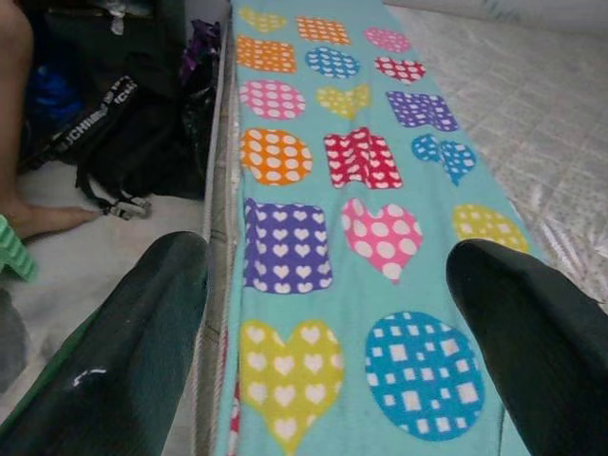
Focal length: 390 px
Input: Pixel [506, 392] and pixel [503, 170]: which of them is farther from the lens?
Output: Pixel [503, 170].
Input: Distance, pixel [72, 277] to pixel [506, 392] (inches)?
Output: Around 26.3 inches.
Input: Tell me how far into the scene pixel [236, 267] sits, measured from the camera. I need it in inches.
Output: Around 12.3 inches.
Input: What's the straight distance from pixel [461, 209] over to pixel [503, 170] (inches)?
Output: Around 4.8 inches.
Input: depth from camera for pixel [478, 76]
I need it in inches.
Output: Around 26.9 inches.
